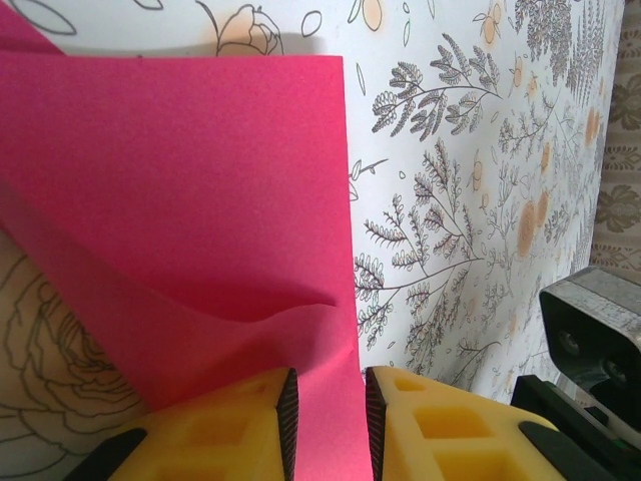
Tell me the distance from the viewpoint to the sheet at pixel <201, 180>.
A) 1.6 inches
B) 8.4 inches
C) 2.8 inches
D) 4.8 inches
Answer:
C) 2.8 inches
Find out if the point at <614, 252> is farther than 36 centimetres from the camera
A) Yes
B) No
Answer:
A) Yes
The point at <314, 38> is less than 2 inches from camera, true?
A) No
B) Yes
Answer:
A) No
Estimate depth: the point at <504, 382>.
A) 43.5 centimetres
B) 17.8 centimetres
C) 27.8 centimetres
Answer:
C) 27.8 centimetres
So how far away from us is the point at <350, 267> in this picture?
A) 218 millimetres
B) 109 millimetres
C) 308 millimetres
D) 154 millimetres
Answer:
B) 109 millimetres
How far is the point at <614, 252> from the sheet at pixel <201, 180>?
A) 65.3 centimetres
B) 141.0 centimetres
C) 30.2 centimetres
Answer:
A) 65.3 centimetres
